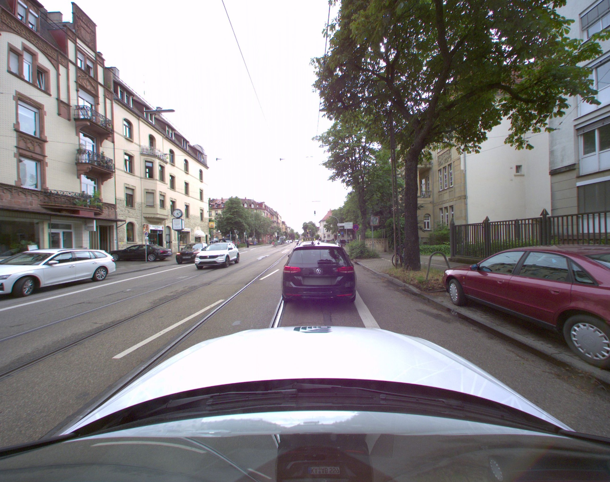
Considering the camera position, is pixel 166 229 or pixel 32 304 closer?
pixel 32 304

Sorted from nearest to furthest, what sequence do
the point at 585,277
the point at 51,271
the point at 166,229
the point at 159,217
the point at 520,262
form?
the point at 585,277 < the point at 520,262 < the point at 51,271 < the point at 159,217 < the point at 166,229

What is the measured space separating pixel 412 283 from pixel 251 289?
5.21 metres

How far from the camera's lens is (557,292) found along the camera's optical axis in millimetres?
3140

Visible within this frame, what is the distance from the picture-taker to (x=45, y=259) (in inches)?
320

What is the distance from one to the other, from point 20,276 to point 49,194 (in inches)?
507

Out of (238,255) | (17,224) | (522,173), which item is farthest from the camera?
(522,173)

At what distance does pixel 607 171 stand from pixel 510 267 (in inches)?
505

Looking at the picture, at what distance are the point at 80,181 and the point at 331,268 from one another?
77.8 feet

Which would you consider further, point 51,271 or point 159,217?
point 159,217

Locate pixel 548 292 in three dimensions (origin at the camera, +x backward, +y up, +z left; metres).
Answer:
(-3.29, -0.76, -3.45)

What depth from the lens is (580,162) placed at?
11.9 m

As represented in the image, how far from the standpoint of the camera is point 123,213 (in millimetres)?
22394

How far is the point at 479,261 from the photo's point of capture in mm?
4748

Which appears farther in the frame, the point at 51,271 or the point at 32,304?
the point at 51,271

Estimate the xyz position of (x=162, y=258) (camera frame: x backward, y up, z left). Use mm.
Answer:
(-19868, -1577, 12730)

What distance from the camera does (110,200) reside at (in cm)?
2100

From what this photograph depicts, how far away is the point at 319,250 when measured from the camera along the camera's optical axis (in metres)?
4.90

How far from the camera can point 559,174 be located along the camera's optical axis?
41.6 ft

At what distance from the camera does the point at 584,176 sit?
1153cm

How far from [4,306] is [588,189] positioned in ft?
76.5

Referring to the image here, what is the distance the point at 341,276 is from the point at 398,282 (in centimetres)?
426

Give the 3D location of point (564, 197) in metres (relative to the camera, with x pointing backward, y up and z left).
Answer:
(-12.49, 2.27, -13.95)
